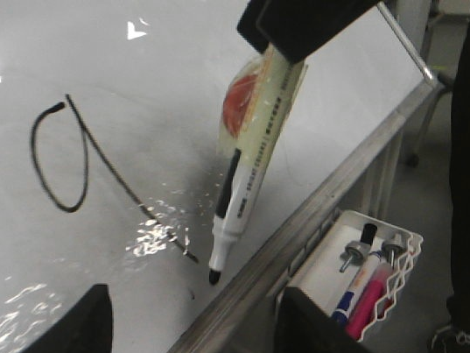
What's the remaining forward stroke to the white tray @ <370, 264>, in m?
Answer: Estimated 0.338 m.
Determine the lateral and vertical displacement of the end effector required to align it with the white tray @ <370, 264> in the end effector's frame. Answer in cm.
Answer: Aligning the claw with the white tray @ <370, 264> in the tool frame takes 20.6 cm right and 17.9 cm down.
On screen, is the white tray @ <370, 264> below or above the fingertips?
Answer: The white tray @ <370, 264> appears above the fingertips in the picture.
